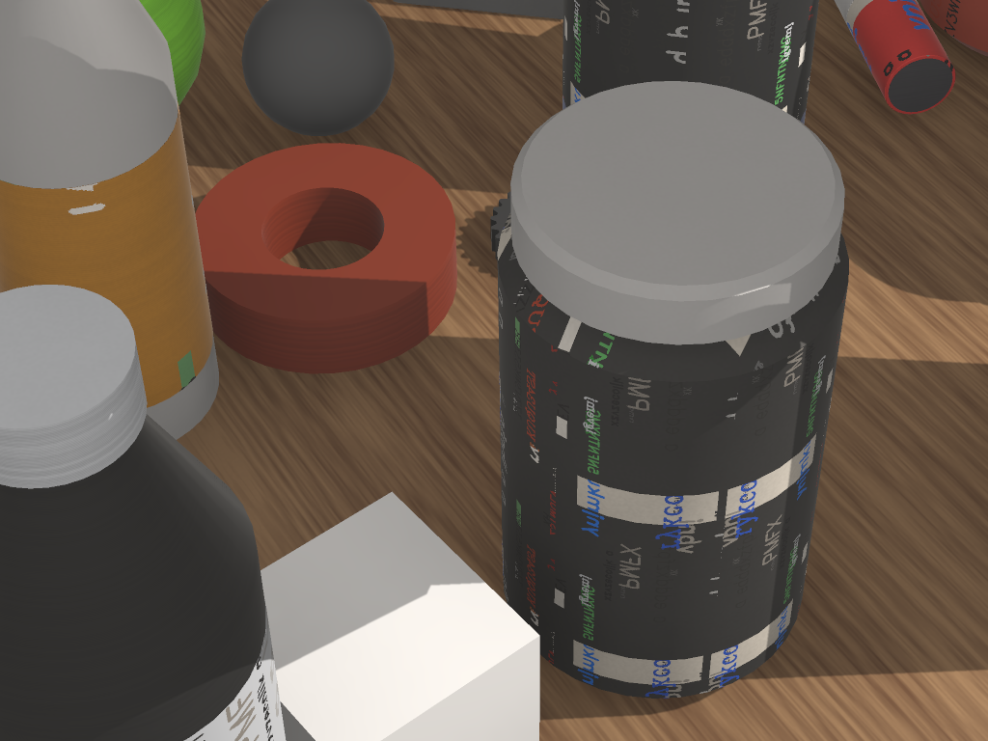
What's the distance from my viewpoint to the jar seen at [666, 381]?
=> It's 390 mm away.
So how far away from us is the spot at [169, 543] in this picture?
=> It's about 328 mm away.
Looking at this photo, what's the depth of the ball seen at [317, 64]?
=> About 575 mm.
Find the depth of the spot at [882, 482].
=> About 511 mm.
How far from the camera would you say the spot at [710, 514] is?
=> Close to 418 mm.
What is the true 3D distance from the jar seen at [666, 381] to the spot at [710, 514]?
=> Roughly 40 mm.
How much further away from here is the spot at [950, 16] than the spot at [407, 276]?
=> About 85 mm further away.
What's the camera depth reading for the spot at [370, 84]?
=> Looks like 583 mm.
